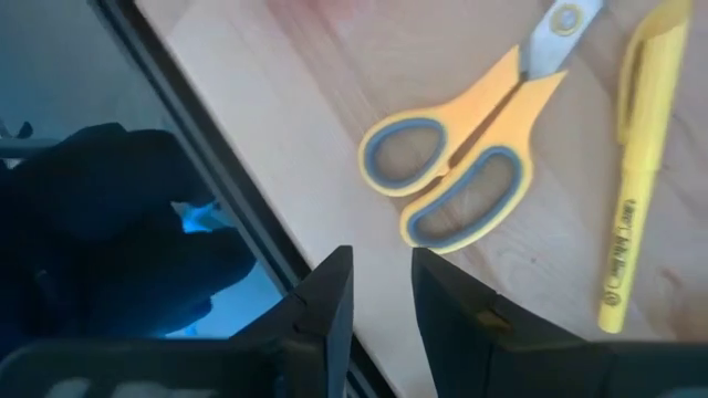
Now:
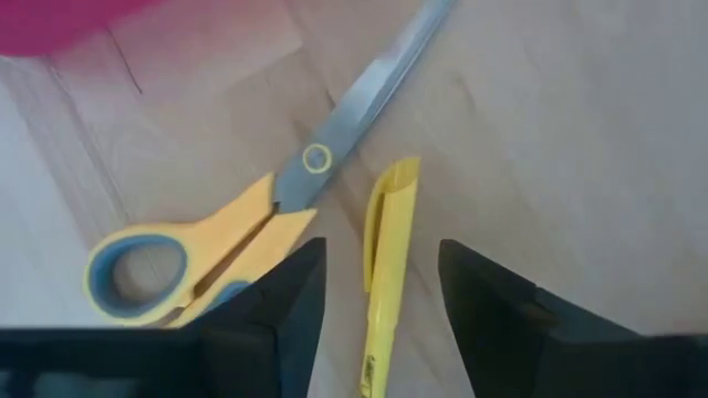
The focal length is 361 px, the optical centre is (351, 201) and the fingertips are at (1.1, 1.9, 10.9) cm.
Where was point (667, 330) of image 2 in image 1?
out of view
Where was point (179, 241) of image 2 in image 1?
[435, 119]
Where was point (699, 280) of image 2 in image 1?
out of view
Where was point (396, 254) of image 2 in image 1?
[661, 99]
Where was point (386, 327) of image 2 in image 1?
[647, 172]
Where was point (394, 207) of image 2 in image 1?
[660, 50]
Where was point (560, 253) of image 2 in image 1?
out of view
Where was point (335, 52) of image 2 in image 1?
out of view
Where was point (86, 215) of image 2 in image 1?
[350, 114]
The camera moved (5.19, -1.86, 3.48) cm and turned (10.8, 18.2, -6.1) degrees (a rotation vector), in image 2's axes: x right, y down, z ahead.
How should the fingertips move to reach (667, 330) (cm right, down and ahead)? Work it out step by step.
Same point in image 1: out of view, so can't triangulate
Estimated depth ~ 12.8 cm
Right of the camera ~ 11.4 cm
Down from the camera ~ 4.6 cm
From the fingertips = (right, down, depth) - fingertips = (11.4, 4.6, 12.8) - (1.1, 1.9, 10.9) = (10.3, 2.7, 1.9) cm
Would the fingertips close on that exact spot? no
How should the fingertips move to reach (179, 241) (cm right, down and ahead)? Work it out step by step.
Same point in image 1: (435, 119)
Lens distortion: small
Without the rotation = (435, 119) rotated by (-10.8, -18.2, 6.1) degrees = (322, 193)
Shift in x = 322 - 179 = 143 px
Pixels from centre = 322 - 351 = -29 px
Depth = (focal length * move right - pixels from centre * move ahead) / shift = (361 * 5.19 - (-29) * 3.48) / 143 = (1873.59 - (-100.92)) / 143 = 1974.51 / 143 = 13.8 cm
Right of the camera = (x - centre x) * depth / focal length = (179 - 351) * 13.8 / 361 = -6.6 cm
Down from the camera = (y - centre y) * depth / focal length = (241 - 201) * 13.8 / 361 = 1.5 cm
From the fingertips = (right, down, depth) - fingertips = (-6.6, 1.5, 13.8) - (1.1, 1.9, 10.9) = (-7.7, -0.4, 2.9) cm
Would the fingertips close on that exact spot? no
